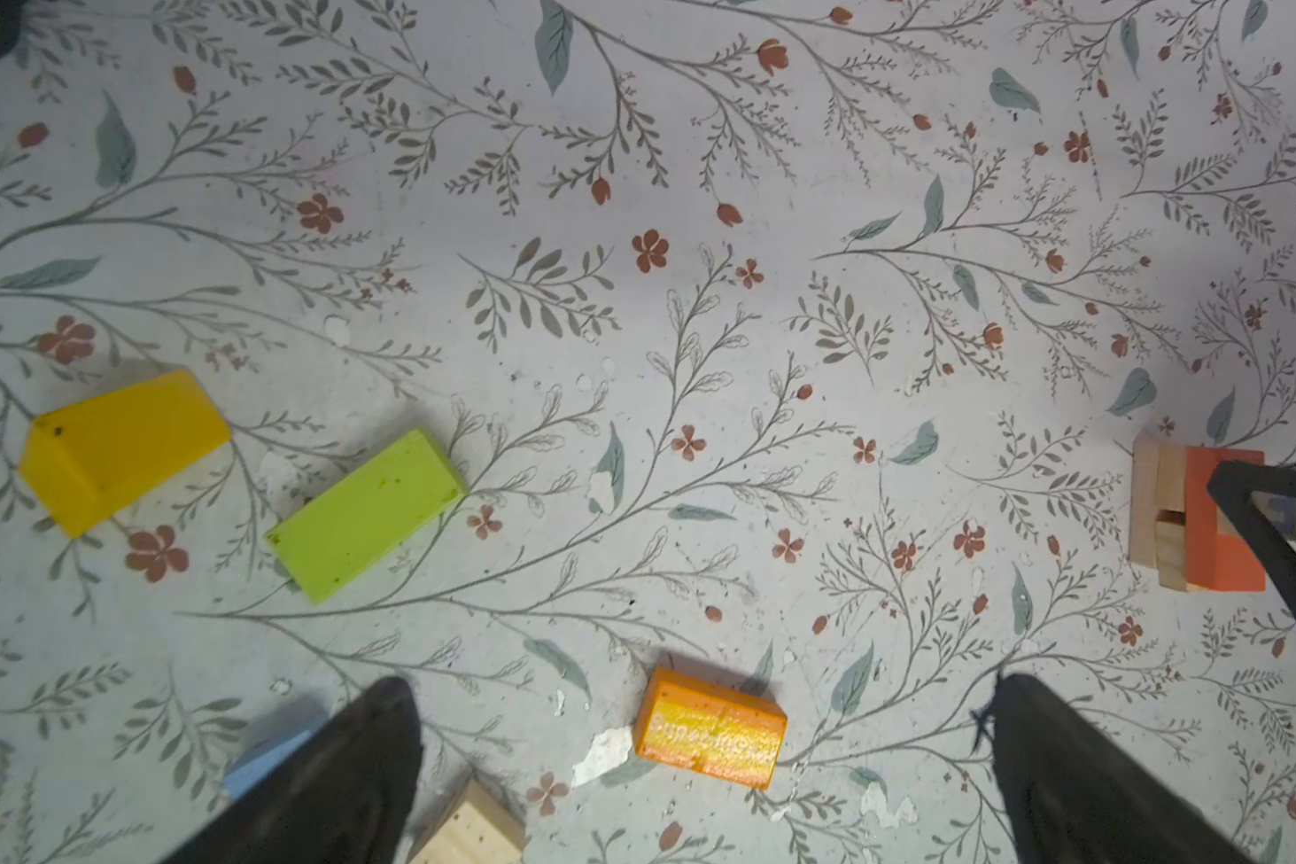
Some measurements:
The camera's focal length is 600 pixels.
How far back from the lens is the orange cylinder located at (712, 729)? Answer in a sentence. The orange cylinder located at (712, 729) is at a depth of 24 centimetres.
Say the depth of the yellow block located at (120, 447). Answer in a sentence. Looking through the camera, the yellow block located at (120, 447) is about 19 centimetres away.
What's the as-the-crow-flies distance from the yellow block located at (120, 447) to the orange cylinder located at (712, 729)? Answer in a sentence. The distance from the yellow block located at (120, 447) to the orange cylinder located at (712, 729) is 23 centimetres.
